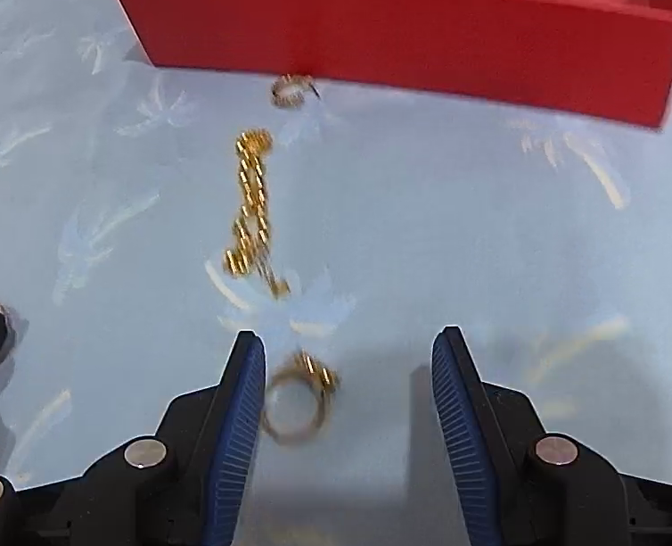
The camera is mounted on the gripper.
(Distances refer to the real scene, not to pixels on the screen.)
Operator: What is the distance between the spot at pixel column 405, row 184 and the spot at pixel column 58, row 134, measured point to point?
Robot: Approximately 17.7 centimeters.
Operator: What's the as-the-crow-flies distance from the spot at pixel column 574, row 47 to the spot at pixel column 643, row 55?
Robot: Approximately 2.4 centimeters.
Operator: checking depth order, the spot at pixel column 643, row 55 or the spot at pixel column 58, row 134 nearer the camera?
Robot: The spot at pixel column 643, row 55.
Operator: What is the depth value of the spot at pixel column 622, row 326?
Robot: Approximately 13.9 centimeters.
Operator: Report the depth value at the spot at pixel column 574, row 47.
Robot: Approximately 16.0 centimeters.
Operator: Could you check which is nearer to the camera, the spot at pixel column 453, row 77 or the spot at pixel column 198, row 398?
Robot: The spot at pixel column 198, row 398.
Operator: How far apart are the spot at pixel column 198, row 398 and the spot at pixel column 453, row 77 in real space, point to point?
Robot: Approximately 15.2 centimeters.
